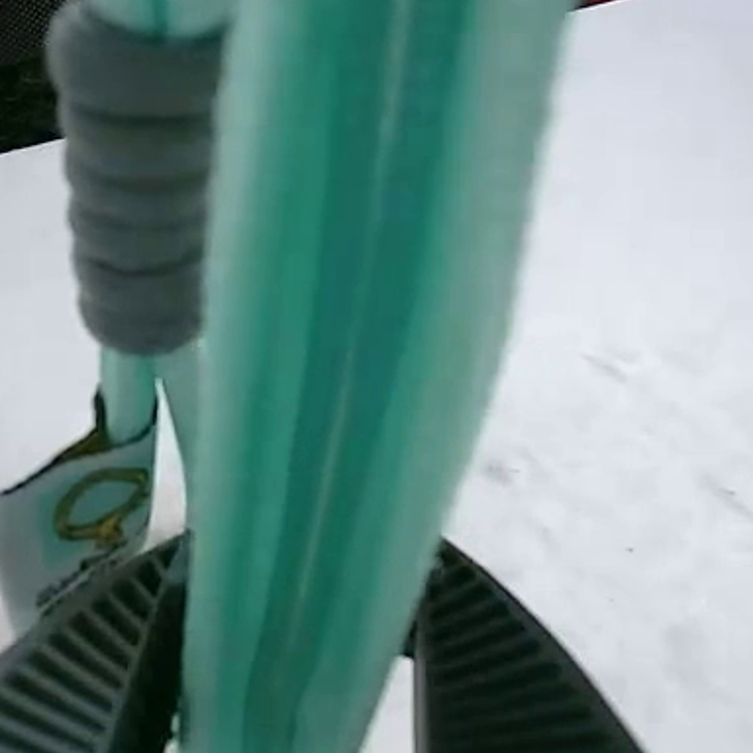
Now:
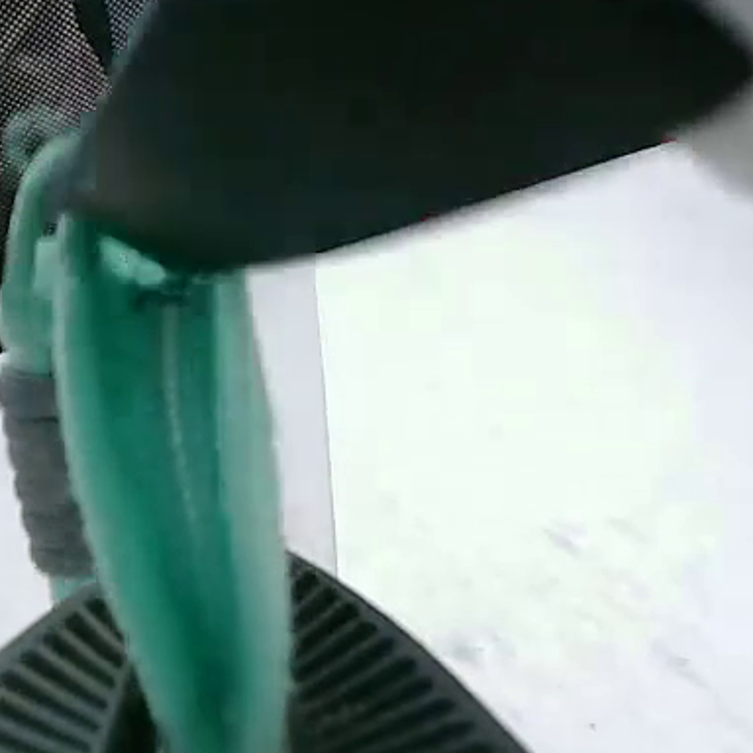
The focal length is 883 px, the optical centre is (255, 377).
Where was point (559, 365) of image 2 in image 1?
[614, 196]
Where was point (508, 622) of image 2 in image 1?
[546, 446]
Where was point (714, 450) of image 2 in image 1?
out of view
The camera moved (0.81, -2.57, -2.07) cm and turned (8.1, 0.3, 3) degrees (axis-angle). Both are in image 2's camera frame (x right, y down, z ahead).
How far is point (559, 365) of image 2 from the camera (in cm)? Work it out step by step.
Match in image 1: (614, 196)
Lens distortion: small
Corrected for the turn = (614, 196) rotated by (-8.1, -0.3, -3) degrees = (595, 306)
Parallax in y = 306 - 365 = -59 px
Pixels from centre = 306 - 377 = -71 px
Depth = (focal length · move down - pixels from centre · move ahead) / parallax = (883 · (-2.57) - (-71) · (-2.07)) / (-59) = (-2269.31 - 146.97) / (-59) = -2416.28 / (-59) = 41.0 cm
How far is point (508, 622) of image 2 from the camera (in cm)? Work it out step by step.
Match in image 1: (546, 446)
Lens distortion: small
Corrected for the turn = (546, 446) rotated by (-8.1, -0.3, -3) degrees = (553, 558)
Parallax in y = 558 - 622 = -64 px
Pixels from centre = 558 - 377 = 181 px
Depth = (focal length · move down - pixels from centre · move ahead) / parallax = (883 · (-2.57) - 181 · (-2.07)) / (-64) = (-2269.31 - (-374.67)) / (-64) = -1894.64 / (-64) = 29.6 cm
